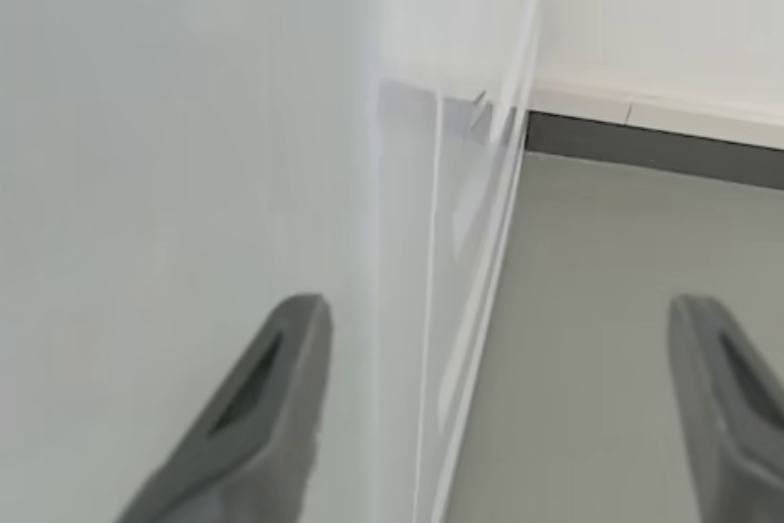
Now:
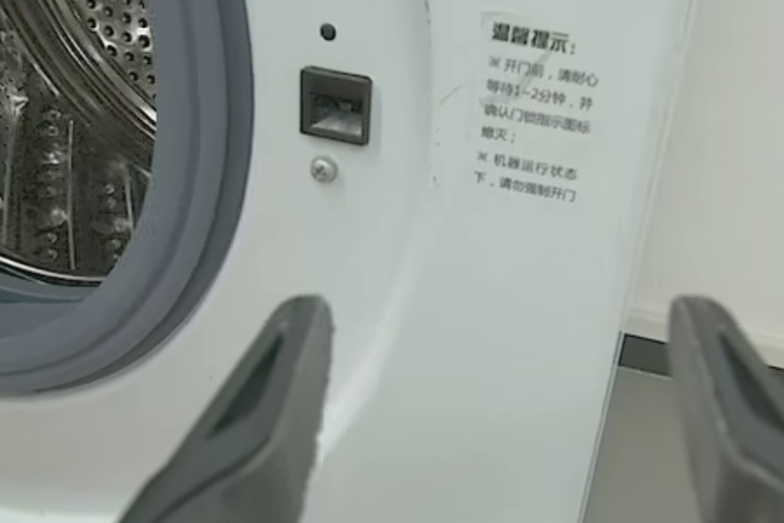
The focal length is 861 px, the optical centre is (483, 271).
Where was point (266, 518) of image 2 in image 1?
on the gripper
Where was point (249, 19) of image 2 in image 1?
out of view
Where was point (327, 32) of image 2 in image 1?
out of view
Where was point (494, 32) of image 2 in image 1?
out of view
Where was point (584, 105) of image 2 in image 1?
out of view
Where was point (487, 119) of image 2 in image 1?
out of view
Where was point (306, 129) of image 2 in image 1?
out of view
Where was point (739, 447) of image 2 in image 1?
on the gripper
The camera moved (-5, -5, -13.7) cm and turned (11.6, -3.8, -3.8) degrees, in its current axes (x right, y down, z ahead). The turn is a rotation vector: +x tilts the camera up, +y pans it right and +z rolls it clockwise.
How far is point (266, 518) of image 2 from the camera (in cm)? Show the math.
Same point in image 1: it moves with the camera, so can't triangulate
Estimated depth ≈ 8.9 cm
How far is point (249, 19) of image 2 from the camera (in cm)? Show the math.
Same point in image 1: out of view, so can't triangulate
Estimated depth ≈ 26.5 cm
